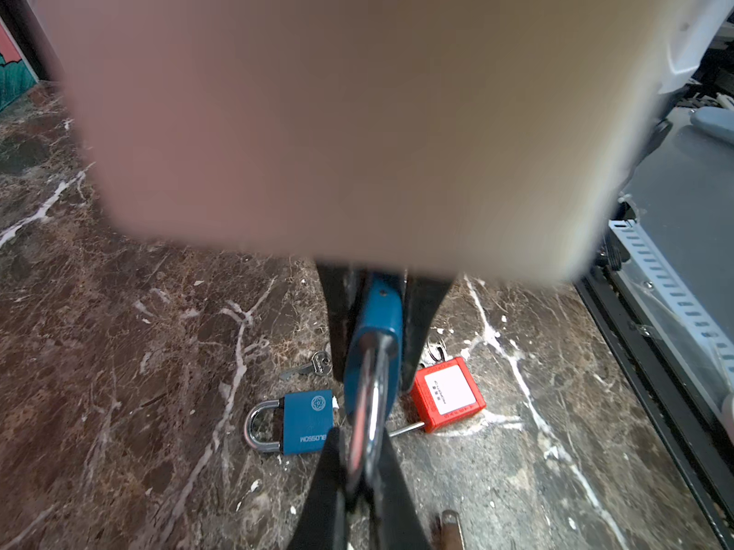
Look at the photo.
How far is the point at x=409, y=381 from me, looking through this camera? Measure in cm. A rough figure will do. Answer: Looks like 11 cm.
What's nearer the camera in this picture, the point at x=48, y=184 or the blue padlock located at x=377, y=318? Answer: The blue padlock located at x=377, y=318 is the nearer one.
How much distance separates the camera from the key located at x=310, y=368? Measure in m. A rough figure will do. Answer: Roughly 0.25 m from the viewpoint.
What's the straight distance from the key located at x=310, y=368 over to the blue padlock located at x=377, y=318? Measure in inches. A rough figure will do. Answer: About 7 in, straight-line.
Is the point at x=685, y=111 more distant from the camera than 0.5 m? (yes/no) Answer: yes
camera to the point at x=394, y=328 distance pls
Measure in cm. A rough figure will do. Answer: The camera is 9 cm from the point at x=394, y=328.
